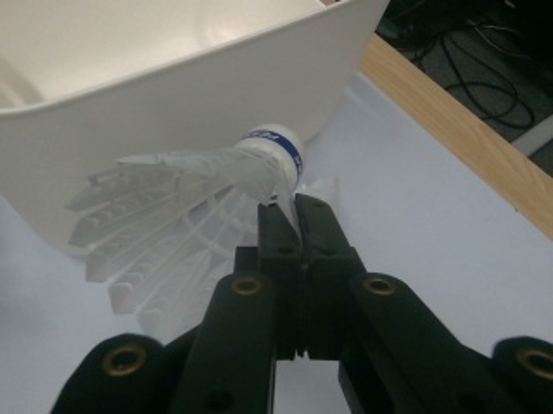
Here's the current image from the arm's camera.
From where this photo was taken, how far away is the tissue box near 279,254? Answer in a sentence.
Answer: I can't find the tissue box in this picture.
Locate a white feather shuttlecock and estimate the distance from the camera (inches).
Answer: 182,221, 5 inches
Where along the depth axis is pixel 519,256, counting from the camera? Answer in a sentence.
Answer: I'd estimate 12 inches.
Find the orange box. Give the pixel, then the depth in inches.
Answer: I don't see an orange box.
